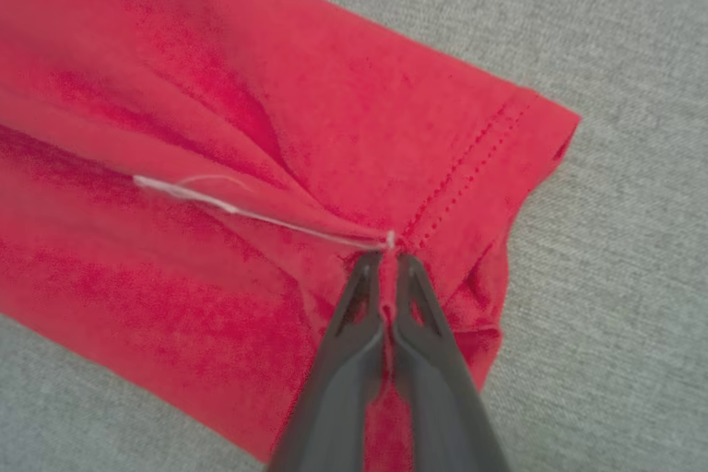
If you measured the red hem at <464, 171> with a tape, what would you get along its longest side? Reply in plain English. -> I'd guess 0.051 meters.
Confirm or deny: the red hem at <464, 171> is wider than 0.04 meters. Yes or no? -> No
